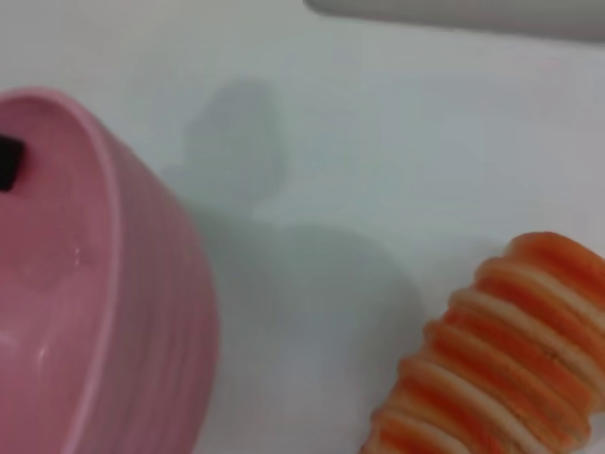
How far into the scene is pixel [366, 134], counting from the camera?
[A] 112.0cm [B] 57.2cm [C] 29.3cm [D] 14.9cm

C

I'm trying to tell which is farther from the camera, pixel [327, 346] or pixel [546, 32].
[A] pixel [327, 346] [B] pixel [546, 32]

B

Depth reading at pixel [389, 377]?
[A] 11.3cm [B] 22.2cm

B

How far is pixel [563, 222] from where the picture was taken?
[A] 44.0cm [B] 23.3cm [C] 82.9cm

B

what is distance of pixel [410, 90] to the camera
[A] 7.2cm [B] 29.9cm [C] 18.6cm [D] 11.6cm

B

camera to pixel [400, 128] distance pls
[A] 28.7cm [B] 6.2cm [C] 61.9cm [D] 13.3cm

A

